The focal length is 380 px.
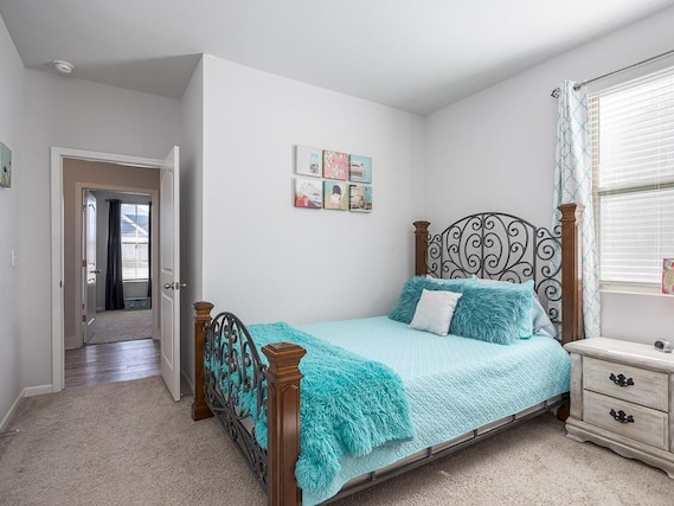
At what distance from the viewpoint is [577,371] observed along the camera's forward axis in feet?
7.57

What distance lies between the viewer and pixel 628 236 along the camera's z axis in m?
2.43

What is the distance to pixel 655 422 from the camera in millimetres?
1947

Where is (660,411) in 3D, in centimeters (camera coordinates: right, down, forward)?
(171, 84, 193)

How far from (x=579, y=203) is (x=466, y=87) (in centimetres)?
150

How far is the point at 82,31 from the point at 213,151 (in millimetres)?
1099

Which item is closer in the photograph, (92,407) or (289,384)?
(289,384)

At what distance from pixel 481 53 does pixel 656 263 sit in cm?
188

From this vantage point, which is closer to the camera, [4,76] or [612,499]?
[612,499]

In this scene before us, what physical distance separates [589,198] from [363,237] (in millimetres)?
1876

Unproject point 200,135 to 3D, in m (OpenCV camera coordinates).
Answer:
(-1.04, -0.90, 2.95)

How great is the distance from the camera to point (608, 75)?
2445 mm

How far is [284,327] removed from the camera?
2.73 meters

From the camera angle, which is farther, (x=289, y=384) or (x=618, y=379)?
(x=618, y=379)

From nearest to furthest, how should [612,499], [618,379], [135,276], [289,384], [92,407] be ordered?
[289,384], [612,499], [618,379], [92,407], [135,276]

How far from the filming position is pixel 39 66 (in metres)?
3.17

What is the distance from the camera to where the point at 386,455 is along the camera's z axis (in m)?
1.63

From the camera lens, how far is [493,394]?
80.4 inches

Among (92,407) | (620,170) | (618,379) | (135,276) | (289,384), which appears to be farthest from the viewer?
(135,276)

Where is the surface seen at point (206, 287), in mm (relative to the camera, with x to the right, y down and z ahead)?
(-983, 260, 2911)

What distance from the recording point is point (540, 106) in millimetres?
2926

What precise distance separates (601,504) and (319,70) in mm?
3311

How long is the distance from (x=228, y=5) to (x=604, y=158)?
8.72ft
